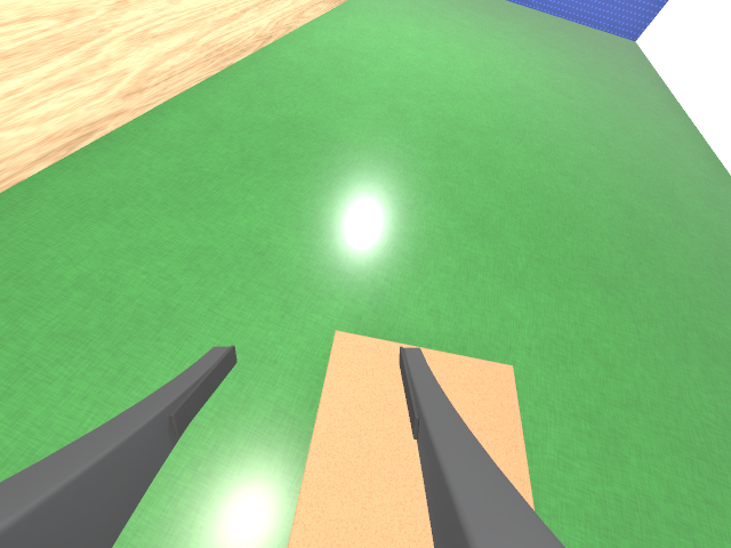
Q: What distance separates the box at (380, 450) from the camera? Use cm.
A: It's 19.4 centimetres away.
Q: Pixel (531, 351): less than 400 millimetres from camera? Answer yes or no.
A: Yes.
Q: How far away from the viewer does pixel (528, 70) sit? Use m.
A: 0.764 metres or so.
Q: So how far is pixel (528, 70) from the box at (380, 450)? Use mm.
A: I get 1032 millimetres.
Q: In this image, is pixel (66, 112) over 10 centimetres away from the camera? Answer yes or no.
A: Yes.
